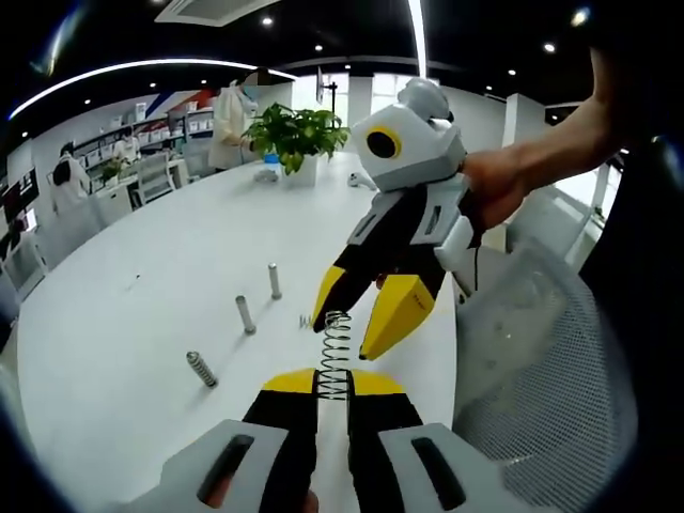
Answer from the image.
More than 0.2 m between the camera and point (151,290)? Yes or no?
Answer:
Yes
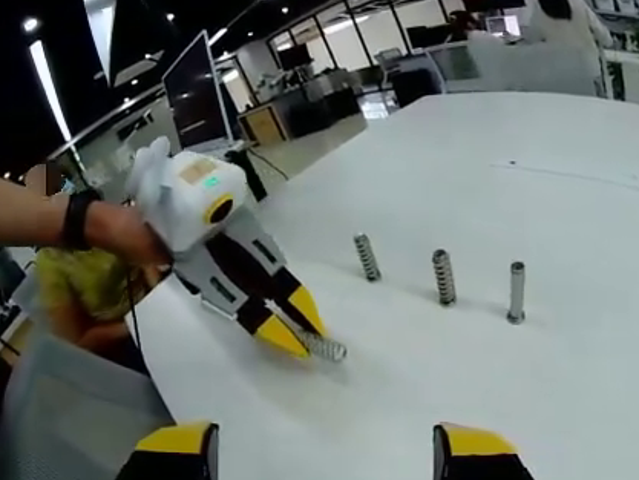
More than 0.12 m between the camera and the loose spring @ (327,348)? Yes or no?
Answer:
Yes
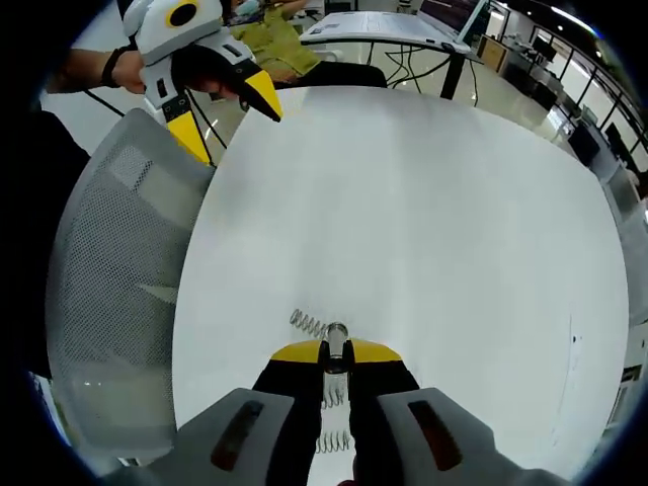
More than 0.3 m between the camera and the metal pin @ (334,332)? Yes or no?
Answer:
No
